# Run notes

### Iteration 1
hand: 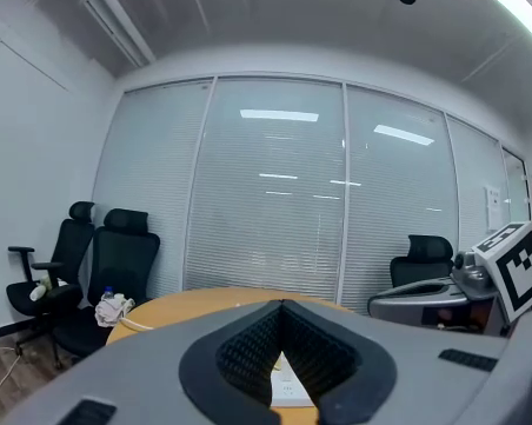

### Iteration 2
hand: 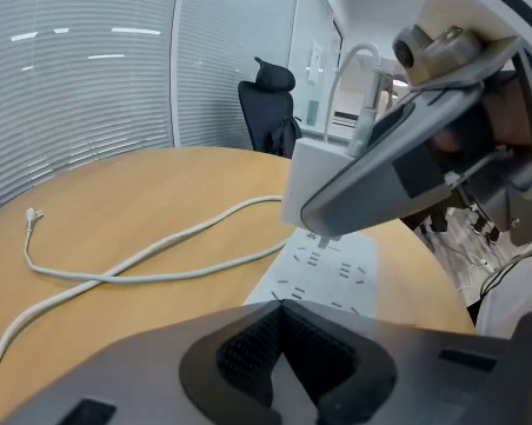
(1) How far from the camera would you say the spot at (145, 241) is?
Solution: It's about 180 mm away.
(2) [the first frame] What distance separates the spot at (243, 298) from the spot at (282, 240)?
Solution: Best guess: 422 mm.
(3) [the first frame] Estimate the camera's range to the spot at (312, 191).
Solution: It's 1113 mm away.
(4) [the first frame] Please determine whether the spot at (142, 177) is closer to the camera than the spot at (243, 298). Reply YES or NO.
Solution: NO
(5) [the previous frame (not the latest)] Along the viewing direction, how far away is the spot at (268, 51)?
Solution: About 1256 mm.
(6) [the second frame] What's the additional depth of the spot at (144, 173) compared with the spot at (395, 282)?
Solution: Something like 218 mm.
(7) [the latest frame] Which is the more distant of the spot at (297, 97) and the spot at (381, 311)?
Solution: The spot at (297, 97), I'd say.
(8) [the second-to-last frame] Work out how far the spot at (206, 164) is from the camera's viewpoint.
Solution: 1198 mm, roughly.
